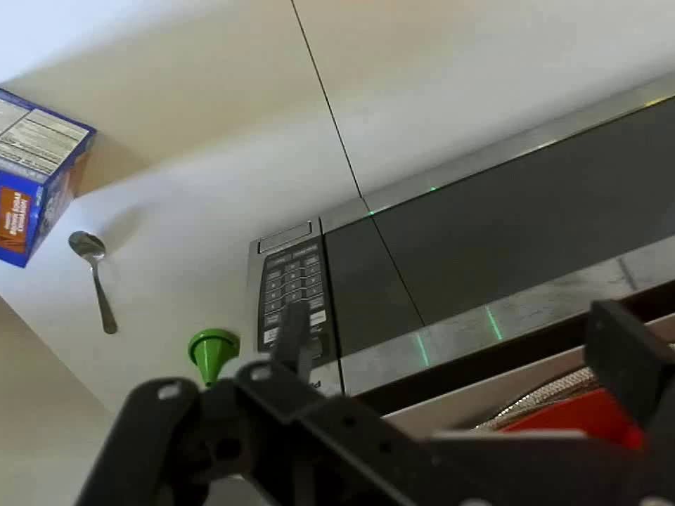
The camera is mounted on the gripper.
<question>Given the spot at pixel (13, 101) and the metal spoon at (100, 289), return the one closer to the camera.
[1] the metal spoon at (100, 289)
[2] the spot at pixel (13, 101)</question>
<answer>[2] the spot at pixel (13, 101)</answer>
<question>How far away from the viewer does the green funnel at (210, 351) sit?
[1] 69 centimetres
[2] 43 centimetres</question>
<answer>[1] 69 centimetres</answer>
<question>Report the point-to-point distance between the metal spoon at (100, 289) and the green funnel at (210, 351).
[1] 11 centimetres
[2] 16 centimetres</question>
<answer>[2] 16 centimetres</answer>
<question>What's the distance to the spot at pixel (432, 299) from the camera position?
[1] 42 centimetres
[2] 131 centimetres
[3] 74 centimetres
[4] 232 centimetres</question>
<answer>[1] 42 centimetres</answer>
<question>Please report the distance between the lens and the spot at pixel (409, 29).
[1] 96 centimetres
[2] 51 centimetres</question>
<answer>[2] 51 centimetres</answer>
